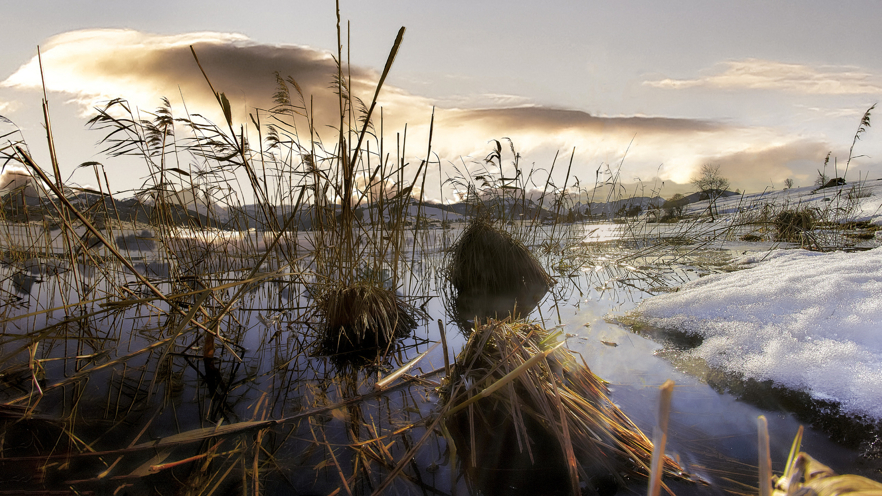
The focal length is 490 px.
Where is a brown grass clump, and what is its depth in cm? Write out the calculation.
Pixel: (538, 417)
Edges: (453, 368), (683, 476)
Span in pixels = sqrt((683 - 453)^2 + (476 - 368)^2) = 254 px
Physical span ≈ 55.0 cm
Depth = focal length * physical span / span in pixels = 490 * 55.0 / 254 = 106.1 cm
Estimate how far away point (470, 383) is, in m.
1.130
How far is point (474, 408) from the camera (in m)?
1.137
